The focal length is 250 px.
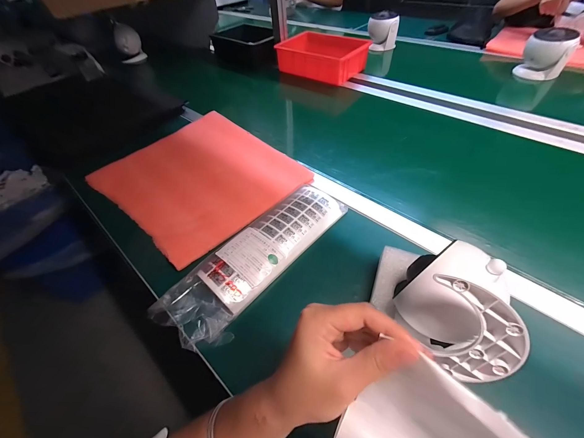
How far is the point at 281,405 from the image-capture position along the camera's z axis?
7.30 inches

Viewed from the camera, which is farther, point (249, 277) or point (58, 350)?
point (58, 350)

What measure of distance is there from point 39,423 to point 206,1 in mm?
2028

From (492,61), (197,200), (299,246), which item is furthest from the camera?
(492,61)

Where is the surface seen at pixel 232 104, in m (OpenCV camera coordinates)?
(-0.293, -0.562, 1.218)

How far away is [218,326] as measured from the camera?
34.6 cm

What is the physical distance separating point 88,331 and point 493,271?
165.7 centimetres

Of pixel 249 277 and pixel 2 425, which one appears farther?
pixel 2 425

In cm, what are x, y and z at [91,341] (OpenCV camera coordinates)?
(-101.7, 62.2, 125.5)

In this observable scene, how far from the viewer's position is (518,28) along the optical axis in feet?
3.394

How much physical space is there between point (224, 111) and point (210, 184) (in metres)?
0.865

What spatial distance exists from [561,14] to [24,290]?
2163 millimetres

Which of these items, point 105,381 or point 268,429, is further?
point 105,381

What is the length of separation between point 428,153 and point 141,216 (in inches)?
31.04

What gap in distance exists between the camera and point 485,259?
26.2cm

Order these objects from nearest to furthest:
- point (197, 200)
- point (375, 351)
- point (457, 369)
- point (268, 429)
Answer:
point (375, 351), point (268, 429), point (457, 369), point (197, 200)

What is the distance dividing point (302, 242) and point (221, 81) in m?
1.088

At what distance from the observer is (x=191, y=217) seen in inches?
18.47

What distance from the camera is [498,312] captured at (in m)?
0.212

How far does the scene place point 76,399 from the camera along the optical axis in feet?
4.100

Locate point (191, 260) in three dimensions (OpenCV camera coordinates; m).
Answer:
(-0.170, 0.071, 0.420)

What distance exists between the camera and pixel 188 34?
107.0 centimetres

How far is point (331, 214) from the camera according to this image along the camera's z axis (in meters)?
0.457
